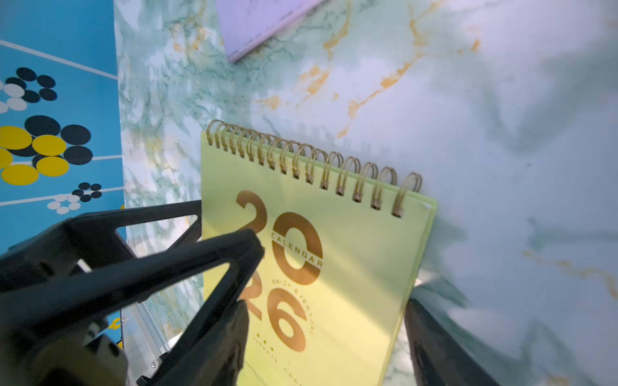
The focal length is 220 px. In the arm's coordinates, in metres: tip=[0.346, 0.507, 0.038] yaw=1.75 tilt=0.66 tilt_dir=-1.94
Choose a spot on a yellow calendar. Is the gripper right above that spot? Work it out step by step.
Yellow calendar: at (342, 227)
Spot straight below the gripper: (341, 291)
Gap right in the picture ≈ 0.001 m
Gap up in the picture ≈ 0.032 m
Picture right, in the arm's axes = (cos(yaw), sin(yaw)) = (cos(1.75), sin(1.75)) = (-0.178, 0.984)
Picture up, in the arm's axes = (-sin(yaw), cos(yaw)) = (-0.984, -0.178)
Move = gap right × picture right + gap up × picture up = 0.001 × (-0.178, 0.984) + 0.032 × (-0.984, -0.178) = (-0.032, -0.005) m
New position = tip + move = (0.346, 0.507) + (-0.032, -0.005) = (0.314, 0.502) m
Distance to move = √((-0.032)² + (-0.005)²) = 0.032 m
Lined up (within 0.02 m)? 0.032 ≥ 0.02, so no
